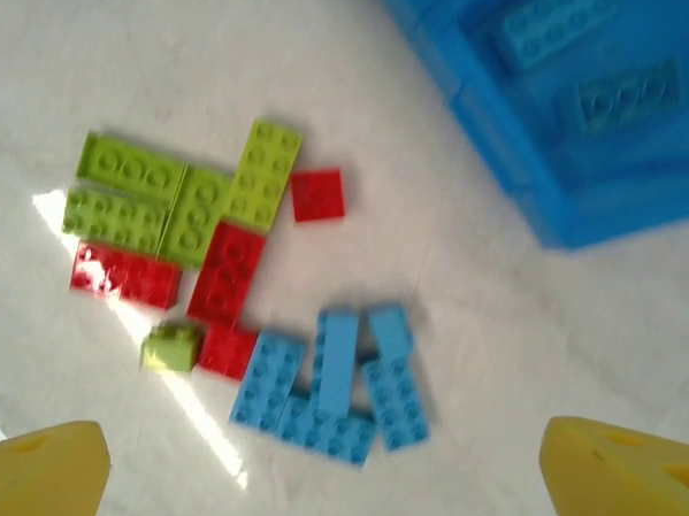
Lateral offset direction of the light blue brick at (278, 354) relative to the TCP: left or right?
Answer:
Left.
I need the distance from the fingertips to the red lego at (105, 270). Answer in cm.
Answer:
23.8 centimeters.
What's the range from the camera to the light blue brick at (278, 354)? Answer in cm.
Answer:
29.2 centimeters.
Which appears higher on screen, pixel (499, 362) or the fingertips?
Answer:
Pixel (499, 362).
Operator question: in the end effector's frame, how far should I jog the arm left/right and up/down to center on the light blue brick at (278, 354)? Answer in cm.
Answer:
2.6 centimeters left, then 10.4 centimeters down.
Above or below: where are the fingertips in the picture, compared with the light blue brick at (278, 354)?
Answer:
Below.
